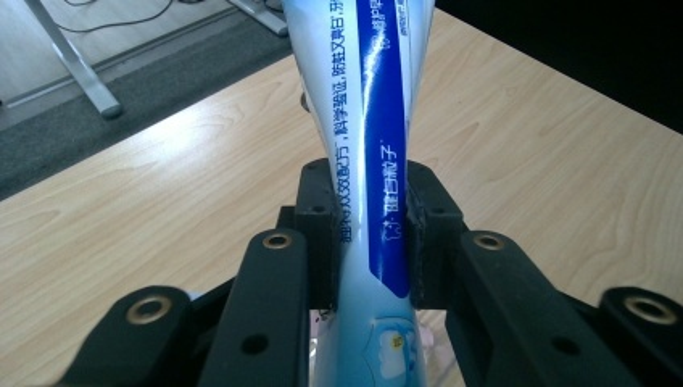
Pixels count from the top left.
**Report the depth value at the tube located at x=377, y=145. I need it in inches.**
Estimated at 3.5 in.

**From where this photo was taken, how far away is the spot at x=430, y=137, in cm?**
35.0 cm, roughly.

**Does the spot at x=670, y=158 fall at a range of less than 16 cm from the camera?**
no

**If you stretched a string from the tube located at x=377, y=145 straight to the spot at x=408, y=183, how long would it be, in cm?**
Looks like 1.5 cm.

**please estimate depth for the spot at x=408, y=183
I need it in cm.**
It's about 9.5 cm away.

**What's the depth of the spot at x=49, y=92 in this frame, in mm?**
Close to 1239 mm.

